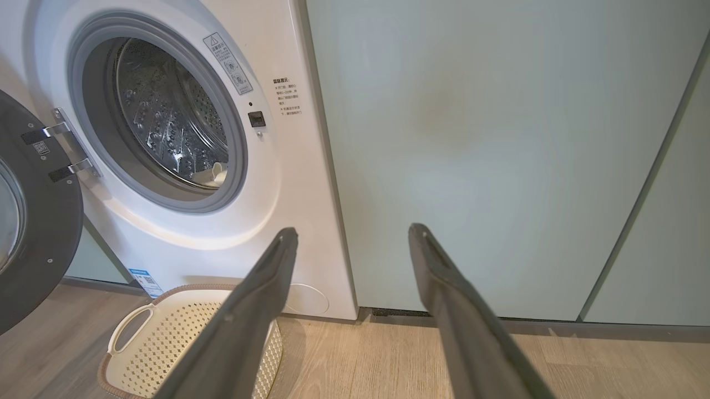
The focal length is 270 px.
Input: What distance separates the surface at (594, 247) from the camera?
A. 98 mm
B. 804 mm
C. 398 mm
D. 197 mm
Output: C. 398 mm
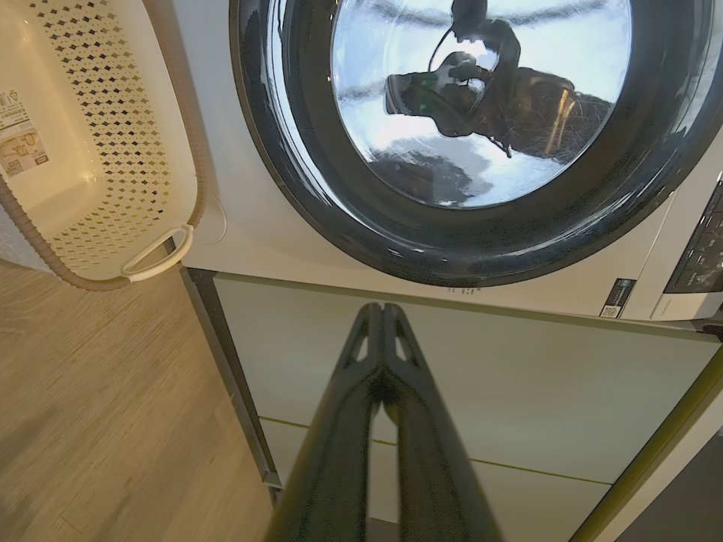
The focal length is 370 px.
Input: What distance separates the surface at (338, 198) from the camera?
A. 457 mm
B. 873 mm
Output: A. 457 mm
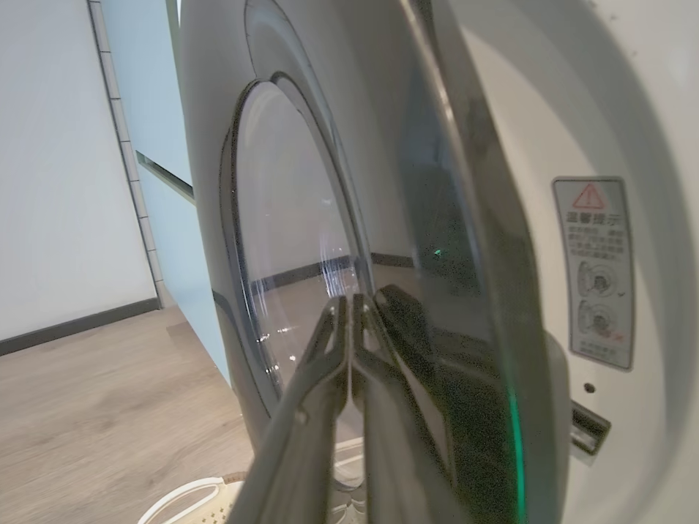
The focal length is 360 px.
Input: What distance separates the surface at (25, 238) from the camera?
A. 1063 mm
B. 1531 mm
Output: A. 1063 mm
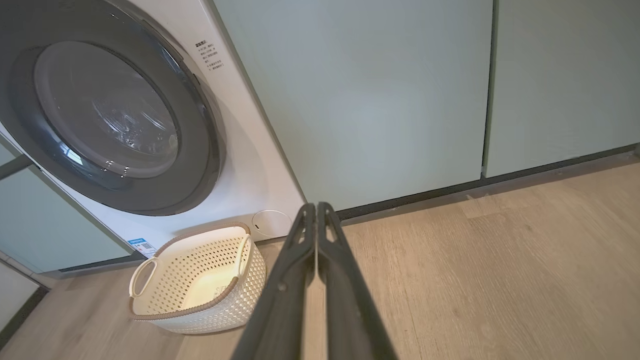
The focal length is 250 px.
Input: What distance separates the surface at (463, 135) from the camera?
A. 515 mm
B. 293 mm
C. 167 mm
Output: A. 515 mm
